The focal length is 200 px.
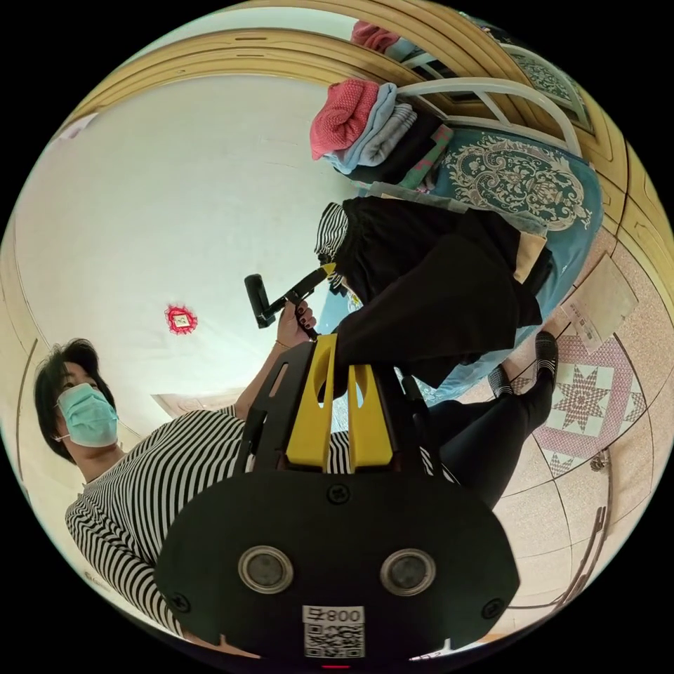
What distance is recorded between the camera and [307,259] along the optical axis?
119.1 cm

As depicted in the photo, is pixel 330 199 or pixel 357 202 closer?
pixel 357 202

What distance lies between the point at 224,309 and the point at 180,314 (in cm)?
33.7

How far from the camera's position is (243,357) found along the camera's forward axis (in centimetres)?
169.0

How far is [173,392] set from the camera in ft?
5.550

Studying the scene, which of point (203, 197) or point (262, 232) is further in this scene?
point (262, 232)

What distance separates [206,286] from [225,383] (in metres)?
1.217

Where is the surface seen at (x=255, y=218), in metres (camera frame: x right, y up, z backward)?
(-0.452, 0.666, -0.882)

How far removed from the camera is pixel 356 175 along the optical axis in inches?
20.04

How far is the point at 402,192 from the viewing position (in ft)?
1.111

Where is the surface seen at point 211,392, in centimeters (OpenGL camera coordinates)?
(-146.6, -56.6, -194.8)

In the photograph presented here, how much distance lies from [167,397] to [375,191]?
2838mm

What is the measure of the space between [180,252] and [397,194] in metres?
1.162

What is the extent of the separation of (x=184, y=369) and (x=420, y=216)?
2076 mm

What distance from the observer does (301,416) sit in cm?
7.2

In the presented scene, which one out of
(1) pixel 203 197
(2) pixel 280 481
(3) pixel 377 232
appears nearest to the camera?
(2) pixel 280 481

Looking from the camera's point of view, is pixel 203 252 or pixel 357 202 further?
pixel 203 252

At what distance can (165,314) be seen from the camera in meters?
1.059

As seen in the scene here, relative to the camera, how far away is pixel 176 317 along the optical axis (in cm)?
111.8

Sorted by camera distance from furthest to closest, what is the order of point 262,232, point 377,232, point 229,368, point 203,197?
point 229,368 → point 262,232 → point 203,197 → point 377,232

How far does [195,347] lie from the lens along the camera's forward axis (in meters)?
1.389

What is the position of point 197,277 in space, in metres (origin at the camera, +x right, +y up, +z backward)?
(-0.877, 0.402, -0.997)

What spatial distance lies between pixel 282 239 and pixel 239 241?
25.3cm
